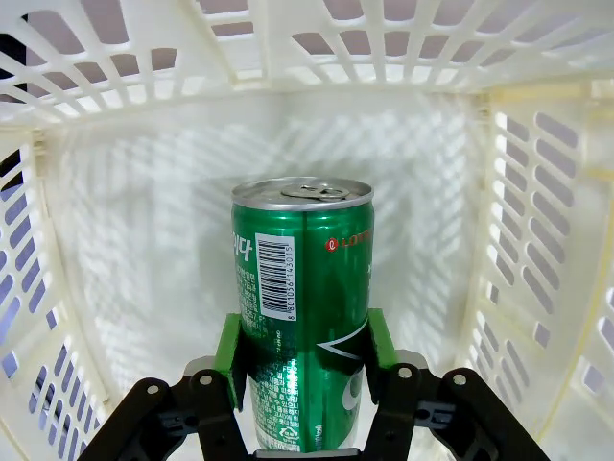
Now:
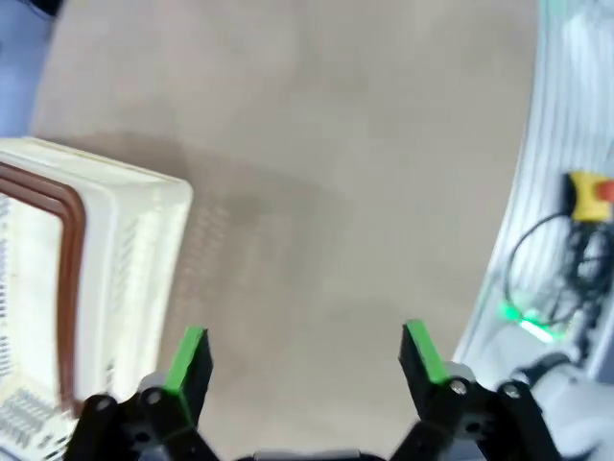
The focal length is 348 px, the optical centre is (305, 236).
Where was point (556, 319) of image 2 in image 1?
out of view
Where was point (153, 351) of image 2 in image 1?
hidden
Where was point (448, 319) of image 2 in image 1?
out of view
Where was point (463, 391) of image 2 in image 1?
on the gripper
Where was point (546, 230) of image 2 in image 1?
out of view
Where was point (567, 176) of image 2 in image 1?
out of view
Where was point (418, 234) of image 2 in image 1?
out of view
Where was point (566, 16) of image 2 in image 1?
out of view
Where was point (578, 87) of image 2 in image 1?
out of view
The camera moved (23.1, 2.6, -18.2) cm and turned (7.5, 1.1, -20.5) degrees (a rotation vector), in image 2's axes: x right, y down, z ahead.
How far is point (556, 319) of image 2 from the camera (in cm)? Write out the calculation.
Same point in image 1: out of view, so can't triangulate
Depth ≈ 47.7 cm
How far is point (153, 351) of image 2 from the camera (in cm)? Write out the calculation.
Same point in image 1: hidden, so can't triangulate
Depth ≈ 36.3 cm
